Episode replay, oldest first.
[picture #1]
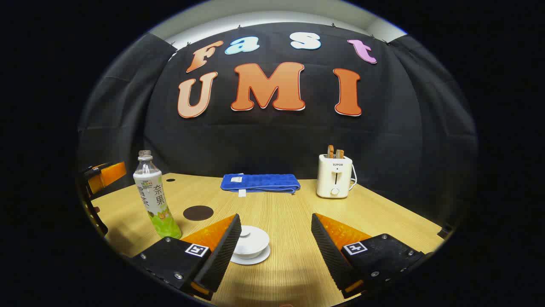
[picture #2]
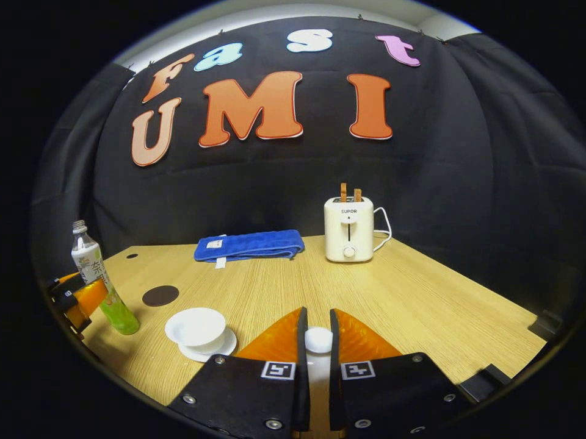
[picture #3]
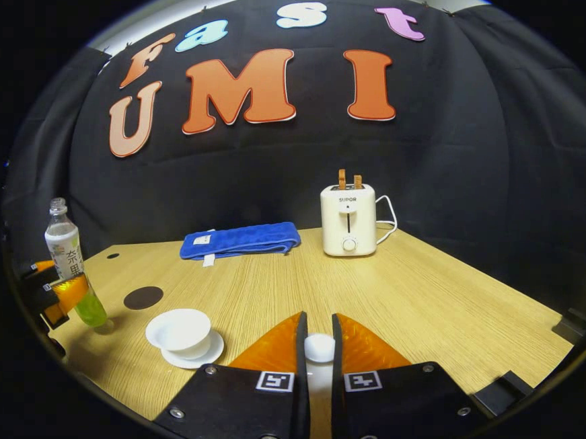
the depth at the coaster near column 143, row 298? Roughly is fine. The depth is 33 centimeters.
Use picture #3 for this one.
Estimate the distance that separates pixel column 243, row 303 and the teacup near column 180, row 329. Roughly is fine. 15 centimeters
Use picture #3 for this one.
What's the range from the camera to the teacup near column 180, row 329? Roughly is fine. 18 centimeters from the camera.
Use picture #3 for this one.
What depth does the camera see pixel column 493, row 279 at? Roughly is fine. About 24 centimeters from the camera.
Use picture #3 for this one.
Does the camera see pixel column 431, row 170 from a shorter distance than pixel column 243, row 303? no
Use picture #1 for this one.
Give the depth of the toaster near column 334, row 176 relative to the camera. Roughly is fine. Roughly 44 centimeters from the viewpoint.
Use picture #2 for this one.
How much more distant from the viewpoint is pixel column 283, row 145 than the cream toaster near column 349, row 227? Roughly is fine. Pixel column 283, row 145 is 17 centimeters farther back.
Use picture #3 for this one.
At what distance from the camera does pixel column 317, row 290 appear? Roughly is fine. Its depth is about 35 centimeters.
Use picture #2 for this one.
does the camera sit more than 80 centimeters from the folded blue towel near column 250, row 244 no
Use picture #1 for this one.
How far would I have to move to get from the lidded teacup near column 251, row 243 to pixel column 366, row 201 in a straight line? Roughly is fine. 43 centimeters
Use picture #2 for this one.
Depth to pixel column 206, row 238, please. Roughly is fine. The camera is 70 centimeters from pixel column 206, row 238.
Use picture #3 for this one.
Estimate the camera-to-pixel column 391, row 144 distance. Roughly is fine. About 61 centimeters from the camera.
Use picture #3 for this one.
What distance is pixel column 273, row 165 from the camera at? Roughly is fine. Approximately 65 centimeters.
